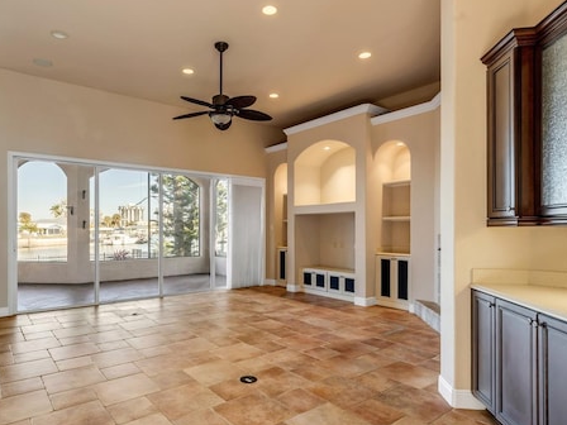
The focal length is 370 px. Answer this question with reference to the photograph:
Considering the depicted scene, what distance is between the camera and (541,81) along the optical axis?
8.81 ft

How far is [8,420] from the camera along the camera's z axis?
238 centimetres

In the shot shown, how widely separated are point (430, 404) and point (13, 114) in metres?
6.57

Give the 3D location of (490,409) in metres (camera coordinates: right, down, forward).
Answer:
(1.44, 1.38, 2.64)

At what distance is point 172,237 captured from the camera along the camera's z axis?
731cm

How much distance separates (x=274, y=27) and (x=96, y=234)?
4.38 m

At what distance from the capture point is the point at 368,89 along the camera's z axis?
6.80 meters

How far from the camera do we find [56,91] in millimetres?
5796

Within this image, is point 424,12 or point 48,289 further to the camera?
point 48,289

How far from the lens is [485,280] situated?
293 cm

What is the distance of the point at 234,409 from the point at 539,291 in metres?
2.31

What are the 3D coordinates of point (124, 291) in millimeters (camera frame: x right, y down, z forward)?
(-3180, 1580, 6971)

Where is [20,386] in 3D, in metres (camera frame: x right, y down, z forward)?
(-2.28, 1.51, 2.90)

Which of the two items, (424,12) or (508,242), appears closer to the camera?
(508,242)

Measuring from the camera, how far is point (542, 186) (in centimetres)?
264

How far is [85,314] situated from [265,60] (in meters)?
4.74

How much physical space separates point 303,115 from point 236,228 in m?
2.87

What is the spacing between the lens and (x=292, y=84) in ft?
21.1

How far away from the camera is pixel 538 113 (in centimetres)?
268

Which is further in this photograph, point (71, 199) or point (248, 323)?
point (71, 199)

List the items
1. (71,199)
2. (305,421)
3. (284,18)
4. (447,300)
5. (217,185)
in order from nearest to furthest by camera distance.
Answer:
(305,421), (447,300), (284,18), (71,199), (217,185)

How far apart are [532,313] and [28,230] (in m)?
6.67

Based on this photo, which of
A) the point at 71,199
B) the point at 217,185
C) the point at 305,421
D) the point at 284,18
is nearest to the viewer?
the point at 305,421
